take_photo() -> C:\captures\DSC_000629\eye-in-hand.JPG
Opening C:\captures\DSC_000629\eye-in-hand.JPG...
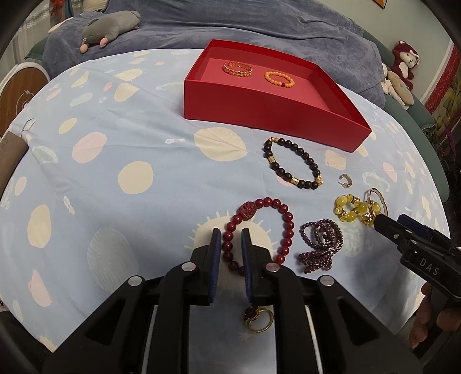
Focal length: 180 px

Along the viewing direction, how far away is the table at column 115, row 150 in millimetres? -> 147 millimetres
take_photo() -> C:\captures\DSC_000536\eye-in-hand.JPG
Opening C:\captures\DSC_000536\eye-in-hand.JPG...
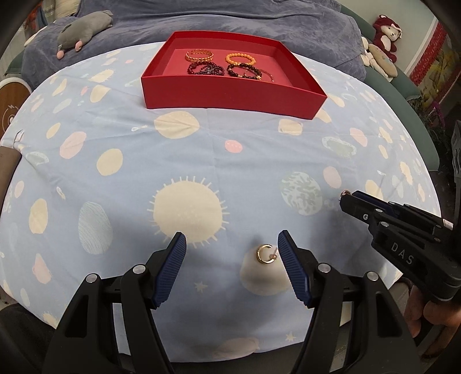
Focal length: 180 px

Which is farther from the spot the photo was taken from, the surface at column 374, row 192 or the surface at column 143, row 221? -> the surface at column 374, row 192
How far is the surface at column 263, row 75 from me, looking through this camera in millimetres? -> 277 millimetres
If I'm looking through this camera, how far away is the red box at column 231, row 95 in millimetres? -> 193 millimetres
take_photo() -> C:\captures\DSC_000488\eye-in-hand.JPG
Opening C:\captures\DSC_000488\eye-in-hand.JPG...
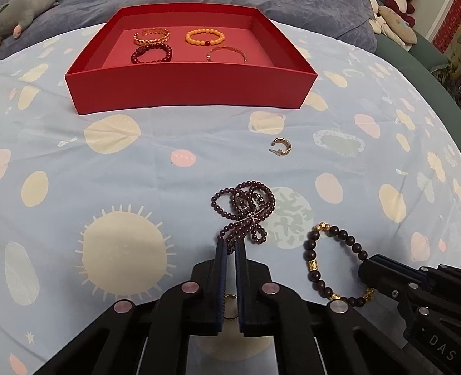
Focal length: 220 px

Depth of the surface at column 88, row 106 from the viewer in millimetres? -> 168 millimetres
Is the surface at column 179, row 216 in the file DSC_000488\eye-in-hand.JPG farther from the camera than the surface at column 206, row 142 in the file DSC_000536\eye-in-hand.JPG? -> no
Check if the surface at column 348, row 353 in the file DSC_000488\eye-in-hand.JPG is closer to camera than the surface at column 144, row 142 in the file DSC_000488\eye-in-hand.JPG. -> yes
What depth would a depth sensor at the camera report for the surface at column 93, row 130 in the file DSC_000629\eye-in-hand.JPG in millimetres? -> 155 millimetres
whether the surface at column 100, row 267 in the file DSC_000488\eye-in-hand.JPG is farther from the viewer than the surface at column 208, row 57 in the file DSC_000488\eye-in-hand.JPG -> no
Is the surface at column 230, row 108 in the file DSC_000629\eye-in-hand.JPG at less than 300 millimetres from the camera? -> yes
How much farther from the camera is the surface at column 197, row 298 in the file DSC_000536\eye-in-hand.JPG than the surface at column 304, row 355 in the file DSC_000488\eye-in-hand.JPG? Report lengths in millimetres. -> 73 millimetres
